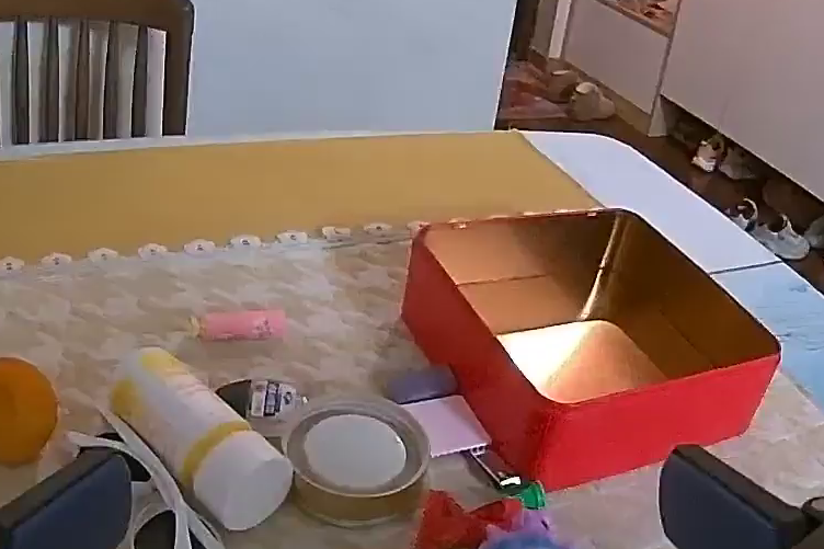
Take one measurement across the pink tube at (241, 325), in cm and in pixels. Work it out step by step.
True size ≈ 5.8 cm
Edges: (196, 325), (288, 325)
Size in pixels = 288 - 196 = 92 px
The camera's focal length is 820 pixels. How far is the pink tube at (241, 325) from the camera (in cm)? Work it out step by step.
Distance from the camera = focal length * true size / size in pixels = 820 * 5.8 / 92 = 51.7 cm
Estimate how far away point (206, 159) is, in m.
0.716
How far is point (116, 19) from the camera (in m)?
1.169
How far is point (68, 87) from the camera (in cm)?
127.4
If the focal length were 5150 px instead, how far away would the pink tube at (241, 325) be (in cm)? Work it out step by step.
Distance from the camera = focal length * true size / size in pixels = 5150 * 5.8 / 92 = 324.7 cm
